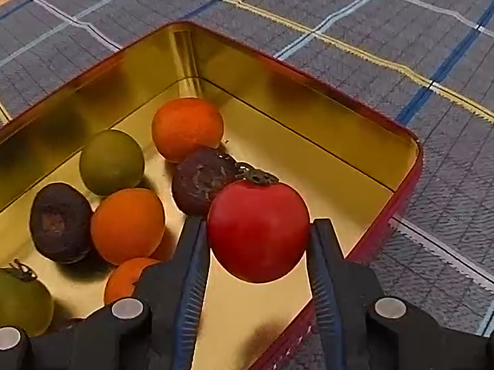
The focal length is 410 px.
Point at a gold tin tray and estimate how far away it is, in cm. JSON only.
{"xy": [354, 165], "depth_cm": 21.8}
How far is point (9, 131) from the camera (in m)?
0.197
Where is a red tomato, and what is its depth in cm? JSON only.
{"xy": [258, 225], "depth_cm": 10.9}
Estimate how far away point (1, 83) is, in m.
0.303
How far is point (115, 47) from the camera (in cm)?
32.8
